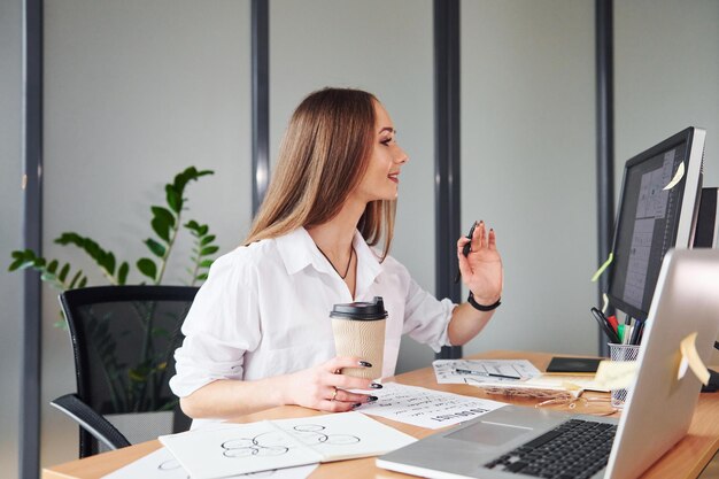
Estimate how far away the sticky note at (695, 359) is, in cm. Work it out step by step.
Edge pixels: (693, 333), (706, 385)
Real span ≈ 6.0 cm
Apparent span = √((706 - 693)² + (385 - 333)²) = 54 px
Focal length ≈ 660 px
Distance = focal length × real span / apparent span = 660 × 6.0 / 54 = 73.3 cm
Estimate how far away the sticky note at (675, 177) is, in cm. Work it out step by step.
Edge pixels: (684, 161), (664, 190)
Real span ≈ 5.8 cm
Apparent span = √((684 - 664)² + (190 - 161)²) = 35 px
Distance = focal length × real span / apparent span = 660 × 5.8 / 35 = 109.4 cm
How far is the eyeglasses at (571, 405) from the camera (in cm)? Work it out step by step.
Edge pixels: (537, 403), (618, 408)
Real span ≈ 14.8 cm
Apparent span = √((618 - 537)² + (408 - 403)²) = 81 px
Distance = focal length × real span / apparent span = 660 × 14.8 / 81 = 120.6 cm
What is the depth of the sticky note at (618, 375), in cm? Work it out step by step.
Edge pixels: (595, 375), (636, 375)
Real span ≈ 4.7 cm
Apparent span = 636 - 595 = 41 px
Distance = focal length × real span / apparent span = 660 × 4.7 / 41 = 75.7 cm
